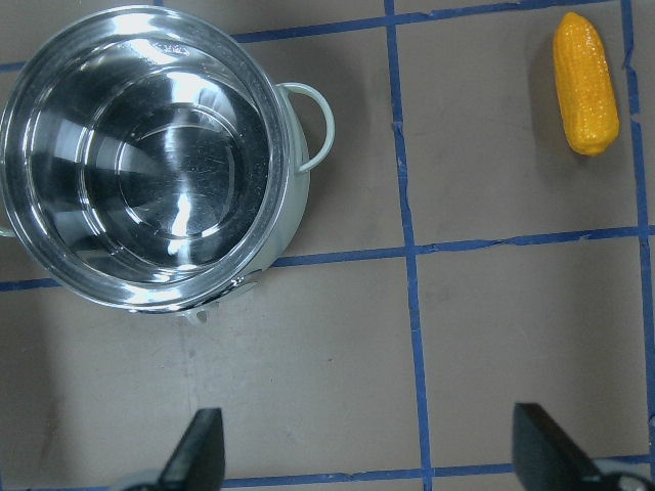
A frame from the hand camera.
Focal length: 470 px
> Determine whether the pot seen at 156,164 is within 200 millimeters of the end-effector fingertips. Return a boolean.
False
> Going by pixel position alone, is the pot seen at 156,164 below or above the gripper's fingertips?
Above
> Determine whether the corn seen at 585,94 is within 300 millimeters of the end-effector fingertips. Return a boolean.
False
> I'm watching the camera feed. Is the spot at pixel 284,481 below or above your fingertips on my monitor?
Below
